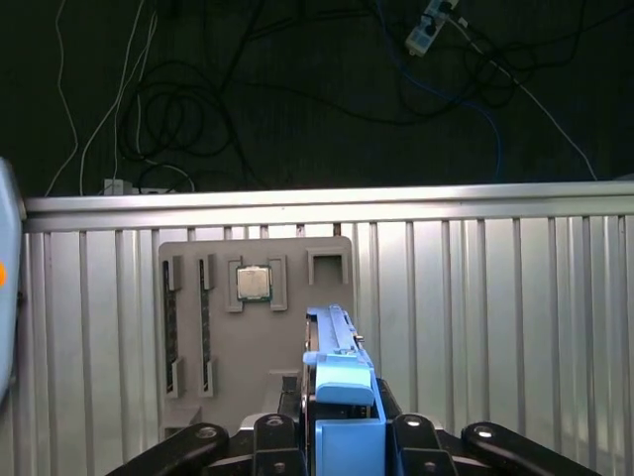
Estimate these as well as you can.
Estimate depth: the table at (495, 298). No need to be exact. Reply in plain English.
43 centimetres or so.
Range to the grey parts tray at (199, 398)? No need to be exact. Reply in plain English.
Somewhere near 42 centimetres.
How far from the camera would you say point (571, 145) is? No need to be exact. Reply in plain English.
Close to 129 centimetres.
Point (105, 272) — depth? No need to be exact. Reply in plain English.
Depth: 43 centimetres.
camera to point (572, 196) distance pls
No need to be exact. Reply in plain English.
43 centimetres, roughly.
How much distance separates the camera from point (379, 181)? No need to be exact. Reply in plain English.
It's about 129 centimetres away.
